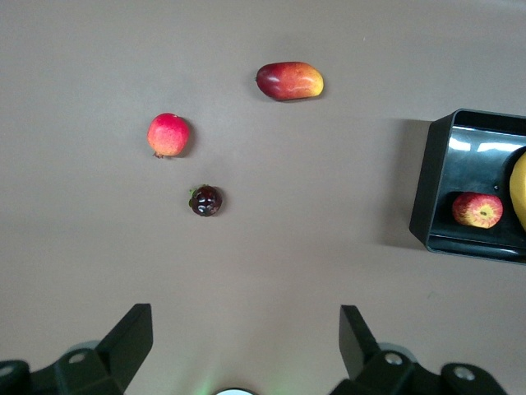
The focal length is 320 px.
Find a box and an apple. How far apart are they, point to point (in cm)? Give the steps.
Box: at (429, 197), depth ≈ 55.6 cm
Apple: at (477, 210), depth ≈ 56.7 cm
Offset in the image plane ≈ 9.6 cm
Depth offset = 56.7 - 55.6 = 1.1 cm
Distance = √(offset in the image plane² + depth offset²) = √(9.6² + 1.1²) = 9.7 cm
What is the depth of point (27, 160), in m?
0.663
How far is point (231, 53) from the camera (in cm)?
60.7
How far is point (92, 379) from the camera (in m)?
0.090
